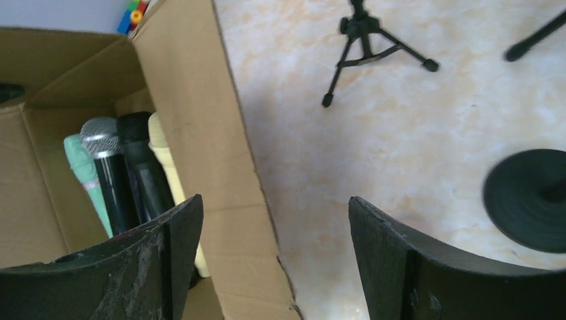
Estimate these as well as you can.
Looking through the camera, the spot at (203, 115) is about 22 centimetres away.
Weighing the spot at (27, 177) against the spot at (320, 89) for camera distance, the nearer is the spot at (27, 177).
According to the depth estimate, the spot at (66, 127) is 36 centimetres from the camera.
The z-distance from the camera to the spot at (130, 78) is 32 centimetres.
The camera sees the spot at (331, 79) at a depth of 45 centimetres.
